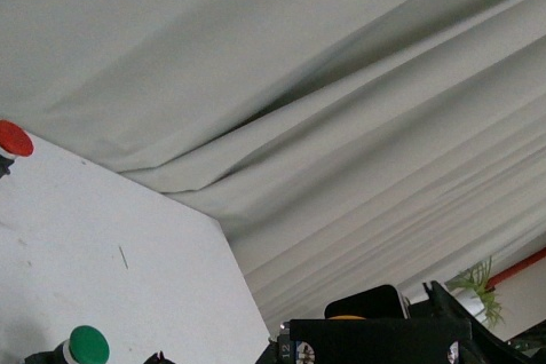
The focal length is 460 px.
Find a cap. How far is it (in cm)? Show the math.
Location: (87, 343)
Edge pixels: (72, 331), (104, 362)
Span in the image = √((104 − 72)² + (362 − 331)²) = 45 px
True span ≈ 3.6 cm
Depth = focal length × true span ÷ span in the image = 460 × 3.6 ÷ 45 = 36.8 cm
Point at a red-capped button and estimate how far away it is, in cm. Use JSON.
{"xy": [12, 137], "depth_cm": 41.1}
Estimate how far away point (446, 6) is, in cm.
65.7
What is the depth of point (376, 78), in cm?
76.6
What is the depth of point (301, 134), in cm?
79.2
